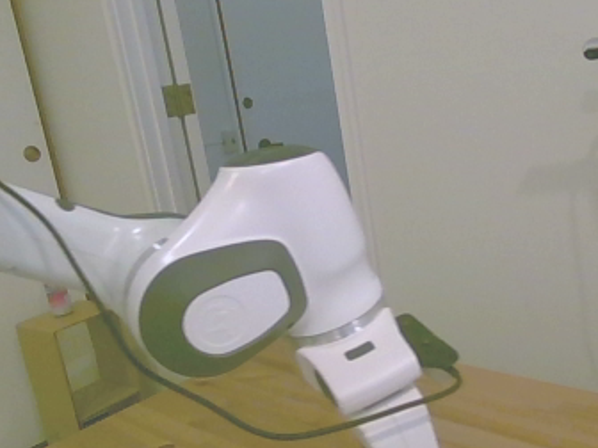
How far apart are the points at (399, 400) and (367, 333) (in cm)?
5.5
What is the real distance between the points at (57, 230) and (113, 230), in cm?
3.9
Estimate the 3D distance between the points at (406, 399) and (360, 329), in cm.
6.0
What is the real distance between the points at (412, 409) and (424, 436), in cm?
2.1
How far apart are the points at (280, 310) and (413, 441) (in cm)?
12.9
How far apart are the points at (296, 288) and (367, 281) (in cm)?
6.5
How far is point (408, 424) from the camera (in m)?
0.480
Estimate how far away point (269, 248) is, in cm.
45.7
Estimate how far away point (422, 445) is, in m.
0.484
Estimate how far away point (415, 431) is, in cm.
48.1
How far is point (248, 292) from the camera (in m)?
0.447
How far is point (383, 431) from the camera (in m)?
0.476
